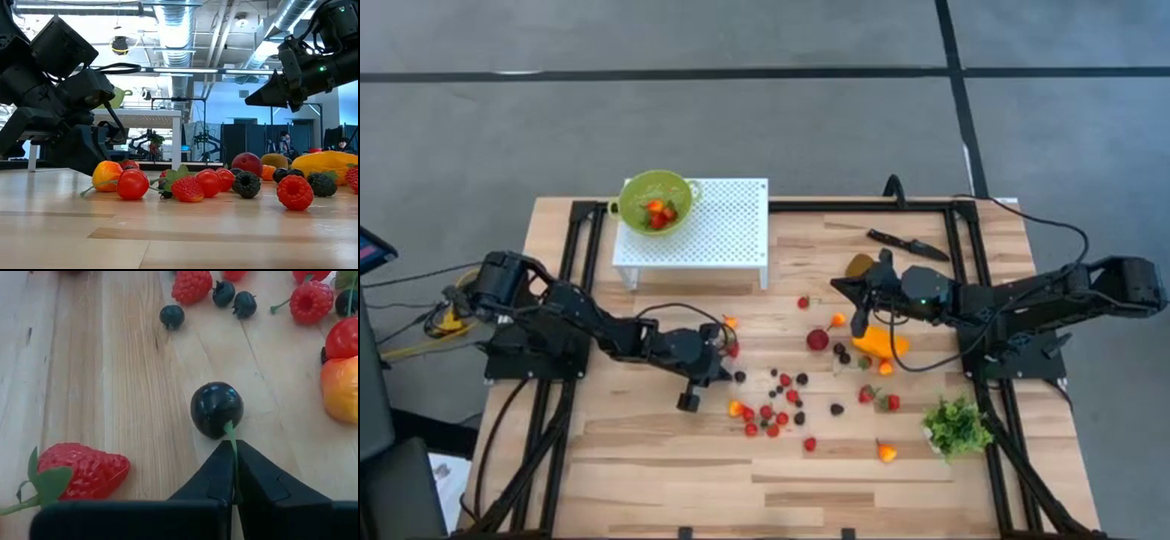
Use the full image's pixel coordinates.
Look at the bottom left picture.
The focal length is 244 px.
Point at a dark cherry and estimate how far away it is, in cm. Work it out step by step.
Position in the image: (217, 409)
Edge pixels: (195, 424), (237, 392)
Apparent size = √((237 - 195)² + (424 - 392)²) = 53 px
True size ≈ 2.4 cm
Depth = focal length · true size / apparent size = 244 · 2.4 / 53 = 11.0 cm
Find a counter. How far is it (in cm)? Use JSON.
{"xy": [107, 384], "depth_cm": 13.6}
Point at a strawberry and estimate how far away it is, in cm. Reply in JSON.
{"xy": [85, 470], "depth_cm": 8.9}
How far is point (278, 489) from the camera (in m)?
0.063
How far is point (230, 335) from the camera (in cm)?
14.7
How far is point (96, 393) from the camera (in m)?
0.134
